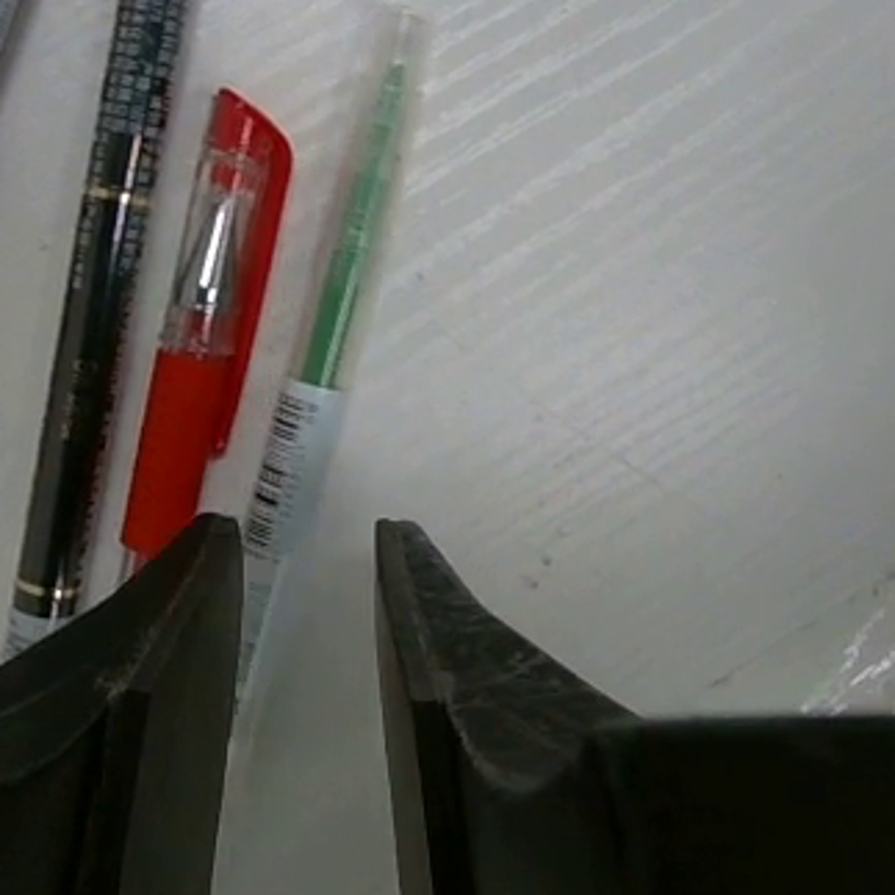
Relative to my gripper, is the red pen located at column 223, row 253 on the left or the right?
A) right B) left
B)
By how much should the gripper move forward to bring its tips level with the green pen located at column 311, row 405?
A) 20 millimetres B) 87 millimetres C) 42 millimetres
A)
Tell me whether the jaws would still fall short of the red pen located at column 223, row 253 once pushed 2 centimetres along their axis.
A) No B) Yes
B)
